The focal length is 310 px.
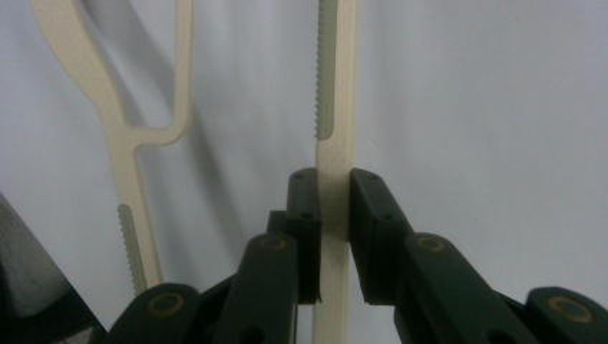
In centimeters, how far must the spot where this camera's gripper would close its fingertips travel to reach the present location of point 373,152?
5.1

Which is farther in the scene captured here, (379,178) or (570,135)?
(570,135)

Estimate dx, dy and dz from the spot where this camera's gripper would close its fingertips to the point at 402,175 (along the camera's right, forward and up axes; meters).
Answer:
(0.041, 0.045, 0.005)

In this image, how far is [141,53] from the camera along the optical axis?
140mm

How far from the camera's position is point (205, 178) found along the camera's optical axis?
15.4 cm

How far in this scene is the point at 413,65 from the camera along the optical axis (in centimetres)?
14.5

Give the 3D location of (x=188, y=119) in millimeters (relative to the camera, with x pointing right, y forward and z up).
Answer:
(-54, 146, 25)

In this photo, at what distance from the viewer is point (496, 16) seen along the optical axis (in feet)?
0.463

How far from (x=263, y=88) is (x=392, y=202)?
3.68 inches

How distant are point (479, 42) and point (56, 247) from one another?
0.233 metres

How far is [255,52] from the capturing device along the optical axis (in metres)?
0.142

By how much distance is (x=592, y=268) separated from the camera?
6.73 inches

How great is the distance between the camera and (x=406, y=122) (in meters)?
0.151

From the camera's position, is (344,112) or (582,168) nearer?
(344,112)

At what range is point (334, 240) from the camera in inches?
3.53

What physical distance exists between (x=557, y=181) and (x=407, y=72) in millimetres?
98

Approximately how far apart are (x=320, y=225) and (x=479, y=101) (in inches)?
4.82

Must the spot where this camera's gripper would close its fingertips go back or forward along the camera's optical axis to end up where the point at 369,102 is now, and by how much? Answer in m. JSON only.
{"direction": "forward", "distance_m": 0.036}

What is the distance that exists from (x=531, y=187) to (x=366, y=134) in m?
0.091

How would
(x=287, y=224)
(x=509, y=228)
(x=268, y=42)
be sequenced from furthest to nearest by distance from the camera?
1. (x=509, y=228)
2. (x=268, y=42)
3. (x=287, y=224)

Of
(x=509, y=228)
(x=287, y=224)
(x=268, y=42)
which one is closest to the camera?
(x=287, y=224)

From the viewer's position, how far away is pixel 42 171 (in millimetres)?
152

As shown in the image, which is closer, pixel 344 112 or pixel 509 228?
pixel 344 112

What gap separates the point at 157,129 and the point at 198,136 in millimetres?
19

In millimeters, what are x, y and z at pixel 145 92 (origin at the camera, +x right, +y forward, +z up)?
(-72, 142, 36)

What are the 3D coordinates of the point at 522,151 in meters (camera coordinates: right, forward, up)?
(0.110, 0.155, 0.010)

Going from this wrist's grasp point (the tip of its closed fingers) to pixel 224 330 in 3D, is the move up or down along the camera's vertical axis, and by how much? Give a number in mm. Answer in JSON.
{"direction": "down", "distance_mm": 17}
